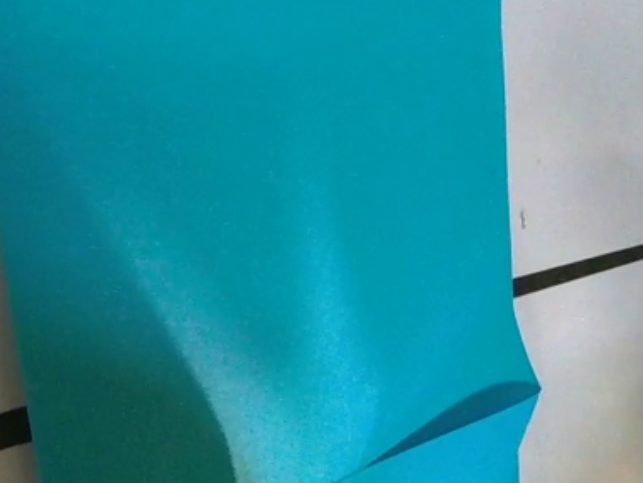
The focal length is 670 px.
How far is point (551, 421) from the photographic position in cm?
14.9

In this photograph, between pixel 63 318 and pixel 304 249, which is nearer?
pixel 63 318

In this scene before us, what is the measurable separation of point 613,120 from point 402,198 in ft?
0.257

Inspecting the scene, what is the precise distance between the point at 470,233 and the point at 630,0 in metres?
0.083

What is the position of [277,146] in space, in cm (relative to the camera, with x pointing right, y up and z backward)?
(-0.6, 1.3, -9.3)

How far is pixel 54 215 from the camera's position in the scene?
0.071m

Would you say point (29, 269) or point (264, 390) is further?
point (264, 390)

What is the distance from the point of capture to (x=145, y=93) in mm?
79

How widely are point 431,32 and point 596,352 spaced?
0.090 metres

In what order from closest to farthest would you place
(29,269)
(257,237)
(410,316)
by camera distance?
(29,269), (257,237), (410,316)

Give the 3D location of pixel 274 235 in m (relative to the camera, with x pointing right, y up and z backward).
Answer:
(-0.007, 0.001, -0.093)

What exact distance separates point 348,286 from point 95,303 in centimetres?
4.1

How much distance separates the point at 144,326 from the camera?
77 mm

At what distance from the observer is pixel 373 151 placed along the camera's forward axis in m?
0.107

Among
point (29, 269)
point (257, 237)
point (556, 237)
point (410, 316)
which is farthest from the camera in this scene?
point (556, 237)

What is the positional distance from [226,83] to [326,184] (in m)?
0.022

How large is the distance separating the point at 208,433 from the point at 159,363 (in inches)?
0.48

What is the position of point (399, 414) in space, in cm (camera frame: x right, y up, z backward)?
(1.3, -2.9, -11.1)

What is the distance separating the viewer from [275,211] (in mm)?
93

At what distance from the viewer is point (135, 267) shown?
77 millimetres

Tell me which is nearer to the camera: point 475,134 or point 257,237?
point 257,237

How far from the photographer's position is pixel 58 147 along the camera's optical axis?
0.071m

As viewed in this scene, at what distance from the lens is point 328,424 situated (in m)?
0.099
